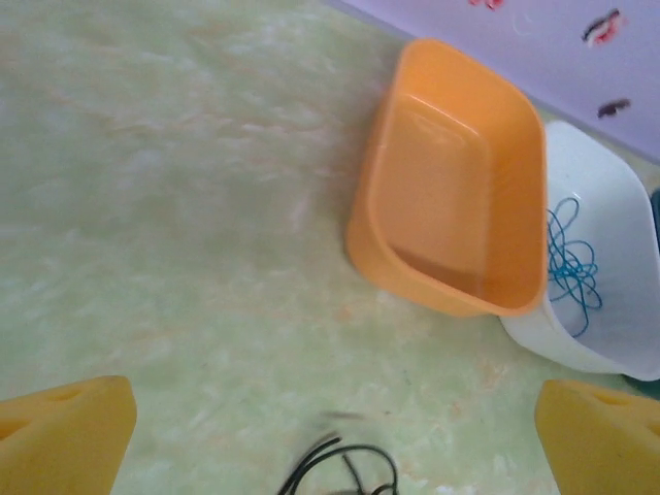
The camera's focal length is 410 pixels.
### How far away does point column 146, row 319 sit from the point where this was shot?
25.4 cm

### For point column 336, row 159 and point column 66, row 107, whose distance to the camera is larger?
Point column 336, row 159

### For this image, determine the depth of point column 101, row 93.
29.1 cm

### Am I right that point column 268, row 54 is closer to the camera than point column 164, row 332, or not? Answer yes or no.
No

### Range to point column 179, row 301?
26.5 cm

